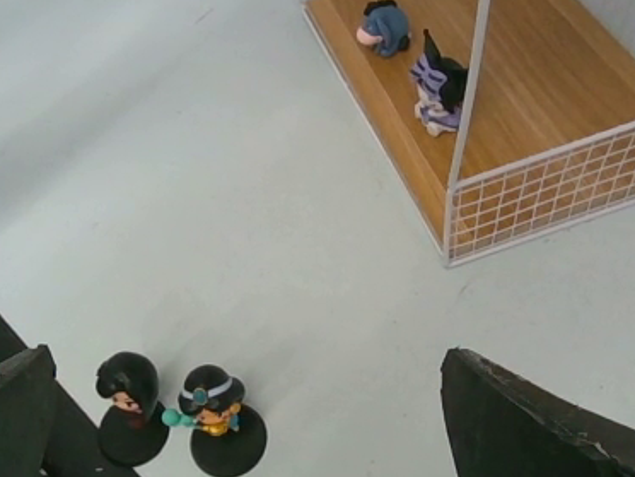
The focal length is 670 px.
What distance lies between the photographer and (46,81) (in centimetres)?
60.7

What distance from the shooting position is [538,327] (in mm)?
407

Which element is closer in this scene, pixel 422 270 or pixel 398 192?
pixel 422 270

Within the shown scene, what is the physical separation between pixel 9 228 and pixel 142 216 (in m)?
0.11

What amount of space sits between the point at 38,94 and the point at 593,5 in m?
0.47

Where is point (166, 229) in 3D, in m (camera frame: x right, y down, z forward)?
(-0.112, -0.006, 0.487)

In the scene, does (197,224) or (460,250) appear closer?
(460,250)

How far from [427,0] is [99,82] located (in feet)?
0.95

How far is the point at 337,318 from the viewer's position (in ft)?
1.40

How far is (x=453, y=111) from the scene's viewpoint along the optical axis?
0.48 m

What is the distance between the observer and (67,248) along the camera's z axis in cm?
49.0

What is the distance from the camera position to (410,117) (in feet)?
1.64

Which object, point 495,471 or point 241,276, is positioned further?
point 241,276

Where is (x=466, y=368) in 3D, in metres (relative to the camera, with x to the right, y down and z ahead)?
(0.029, 0.026, 0.133)

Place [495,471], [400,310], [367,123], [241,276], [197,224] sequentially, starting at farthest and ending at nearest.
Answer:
[367,123] > [197,224] > [241,276] > [400,310] > [495,471]

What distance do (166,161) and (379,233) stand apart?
0.18 metres

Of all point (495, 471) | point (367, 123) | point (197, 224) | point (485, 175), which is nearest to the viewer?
point (495, 471)

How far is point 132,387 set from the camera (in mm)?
362

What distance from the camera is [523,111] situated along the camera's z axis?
0.49m

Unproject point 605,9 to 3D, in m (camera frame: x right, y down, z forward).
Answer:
(0.219, -0.175, 0.547)

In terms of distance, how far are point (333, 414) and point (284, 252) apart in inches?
4.82

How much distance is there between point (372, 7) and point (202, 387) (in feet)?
1.04

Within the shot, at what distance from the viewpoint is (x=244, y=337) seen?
42.7 centimetres
